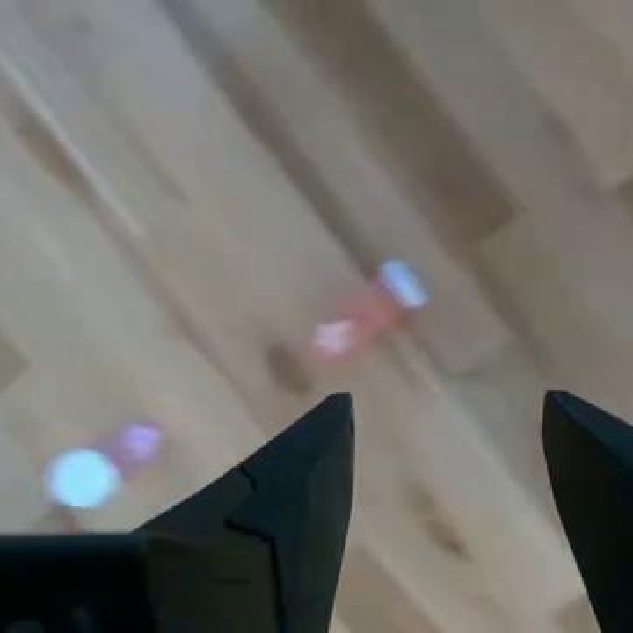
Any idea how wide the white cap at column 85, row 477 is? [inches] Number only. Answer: 1.7
